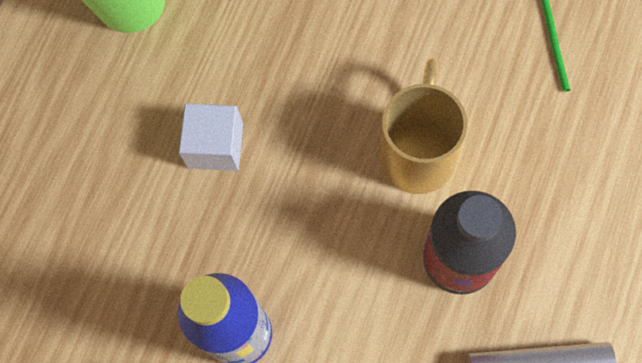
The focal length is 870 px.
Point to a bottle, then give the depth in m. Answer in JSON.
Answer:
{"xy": [224, 319], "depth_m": 0.569}

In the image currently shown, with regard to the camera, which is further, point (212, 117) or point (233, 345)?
point (212, 117)

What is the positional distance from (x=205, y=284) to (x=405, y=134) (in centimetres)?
26.9

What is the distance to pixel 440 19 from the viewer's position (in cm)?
78.9

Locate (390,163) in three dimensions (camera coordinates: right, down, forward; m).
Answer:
(0.056, -0.014, 0.703)

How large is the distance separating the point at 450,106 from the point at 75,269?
1.119ft

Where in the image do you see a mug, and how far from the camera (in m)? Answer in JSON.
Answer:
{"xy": [422, 135], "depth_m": 0.752}

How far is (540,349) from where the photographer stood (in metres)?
0.68

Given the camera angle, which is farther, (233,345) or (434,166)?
(434,166)

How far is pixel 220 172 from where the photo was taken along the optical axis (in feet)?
2.48

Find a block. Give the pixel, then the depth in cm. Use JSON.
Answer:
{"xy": [211, 137], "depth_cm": 71.7}

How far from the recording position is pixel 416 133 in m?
0.75

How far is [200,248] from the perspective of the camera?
2.410 ft

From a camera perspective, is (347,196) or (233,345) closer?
(233,345)

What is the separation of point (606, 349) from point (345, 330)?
0.20 meters

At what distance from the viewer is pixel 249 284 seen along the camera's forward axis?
723 millimetres

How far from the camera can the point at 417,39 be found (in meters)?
0.78

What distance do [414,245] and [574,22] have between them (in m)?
0.25

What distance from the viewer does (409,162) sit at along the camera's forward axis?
2.190 feet

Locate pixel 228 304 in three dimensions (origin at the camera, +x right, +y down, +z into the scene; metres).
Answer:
(-0.059, 0.080, 0.559)
